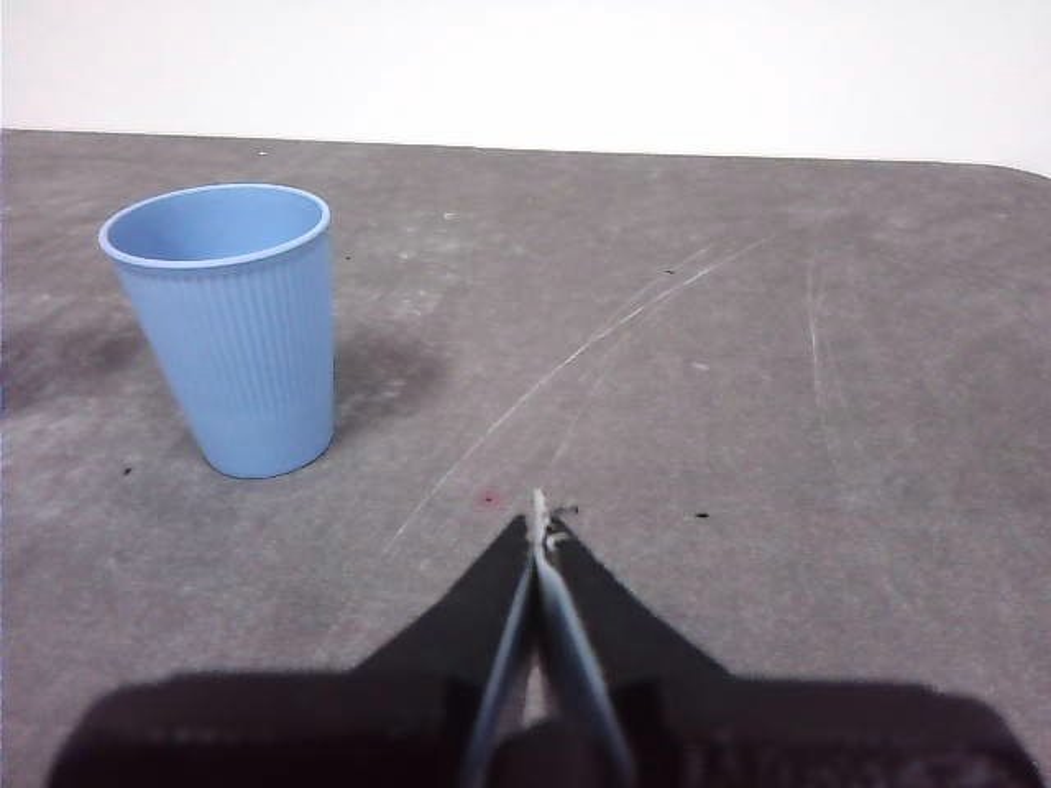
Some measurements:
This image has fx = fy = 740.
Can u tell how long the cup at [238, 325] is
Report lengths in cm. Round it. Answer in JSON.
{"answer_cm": 12}
